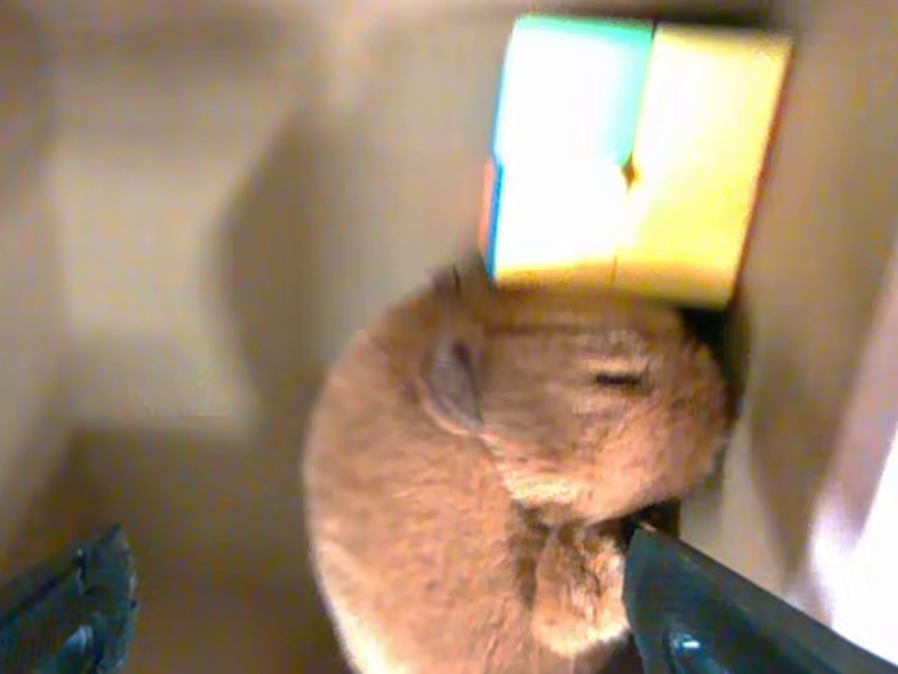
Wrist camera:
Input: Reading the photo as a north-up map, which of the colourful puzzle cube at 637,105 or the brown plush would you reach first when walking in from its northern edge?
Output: the colourful puzzle cube
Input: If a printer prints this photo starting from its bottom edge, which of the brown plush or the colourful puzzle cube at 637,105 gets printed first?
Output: the brown plush
